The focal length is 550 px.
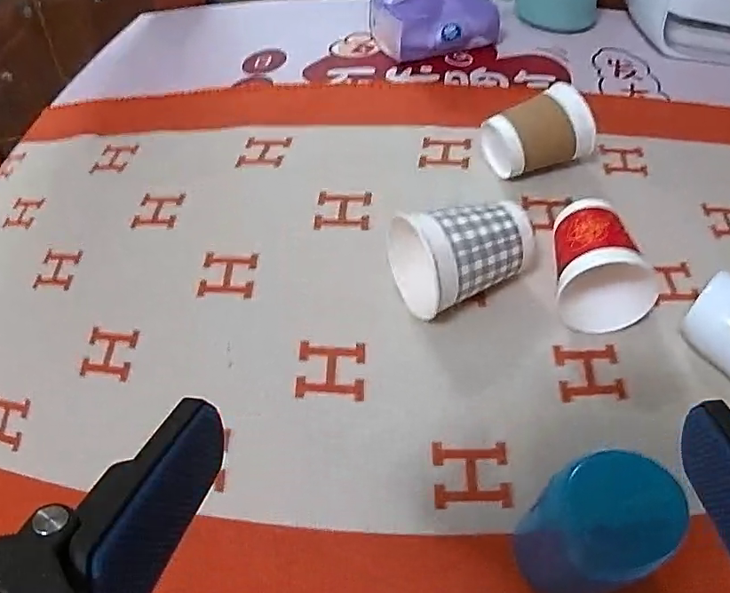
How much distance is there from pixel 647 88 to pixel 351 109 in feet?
1.135

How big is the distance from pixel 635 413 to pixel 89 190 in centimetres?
51.8

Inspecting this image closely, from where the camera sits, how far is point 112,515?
0.078 metres

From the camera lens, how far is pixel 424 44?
57.1 cm

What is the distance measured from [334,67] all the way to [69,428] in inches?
18.63

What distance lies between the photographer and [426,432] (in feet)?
1.080

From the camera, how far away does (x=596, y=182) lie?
44.9cm

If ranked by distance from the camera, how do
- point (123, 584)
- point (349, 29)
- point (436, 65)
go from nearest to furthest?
1. point (123, 584)
2. point (436, 65)
3. point (349, 29)

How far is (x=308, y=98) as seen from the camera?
0.555m

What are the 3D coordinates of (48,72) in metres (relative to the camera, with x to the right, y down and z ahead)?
(-0.762, -0.493, 1.045)

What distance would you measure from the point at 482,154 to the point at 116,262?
1.118 ft

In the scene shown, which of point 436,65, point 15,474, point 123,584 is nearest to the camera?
point 123,584

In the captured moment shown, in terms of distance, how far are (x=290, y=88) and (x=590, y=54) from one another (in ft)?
1.214

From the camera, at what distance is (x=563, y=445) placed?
31.4 centimetres

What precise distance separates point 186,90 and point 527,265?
44.4cm

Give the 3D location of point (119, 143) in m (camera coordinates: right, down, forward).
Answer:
(-0.272, -0.158, 0.537)

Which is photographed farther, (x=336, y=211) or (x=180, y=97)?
(x=180, y=97)

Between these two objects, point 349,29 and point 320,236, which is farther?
point 349,29

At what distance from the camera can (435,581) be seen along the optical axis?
27.4 cm

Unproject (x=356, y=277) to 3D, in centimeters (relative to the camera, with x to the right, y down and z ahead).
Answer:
(-0.6, -1.4, 40.6)

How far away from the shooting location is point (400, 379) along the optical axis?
1.158 feet

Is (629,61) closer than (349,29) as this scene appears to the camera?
Yes

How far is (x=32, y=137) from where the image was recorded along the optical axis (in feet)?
1.875
